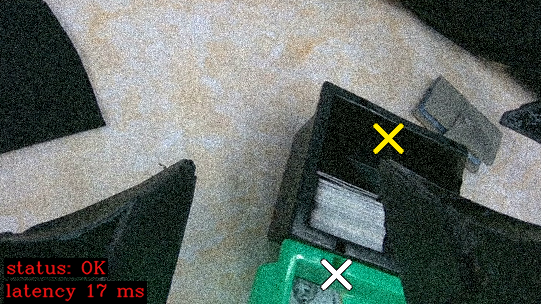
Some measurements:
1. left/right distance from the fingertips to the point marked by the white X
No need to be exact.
Right: 3 centimeters.
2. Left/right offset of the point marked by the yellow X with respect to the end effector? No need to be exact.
Right: 9 centimeters.
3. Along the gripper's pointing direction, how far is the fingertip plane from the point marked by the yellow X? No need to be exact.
9 centimeters.
